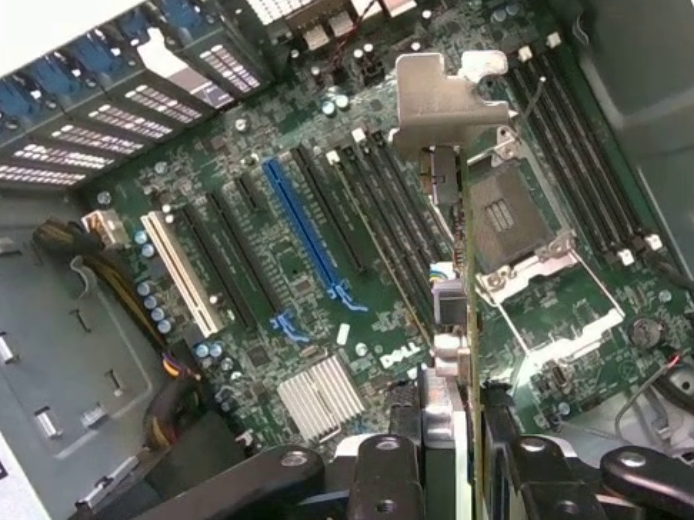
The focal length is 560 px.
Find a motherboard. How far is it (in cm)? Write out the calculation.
Position in the image: (289, 239)
Edges: (195, 358), (608, 127)
Size in the image = sqrt((608 - 195)^2 + (358 - 127)^2) = 473 px
True size: about 30.6 cm
Distance = focal length * true size / size in the image = 560 * 30.6 / 473 = 36.2 cm
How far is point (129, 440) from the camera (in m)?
0.291
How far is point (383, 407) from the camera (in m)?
0.368
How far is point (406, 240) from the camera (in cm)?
36.2
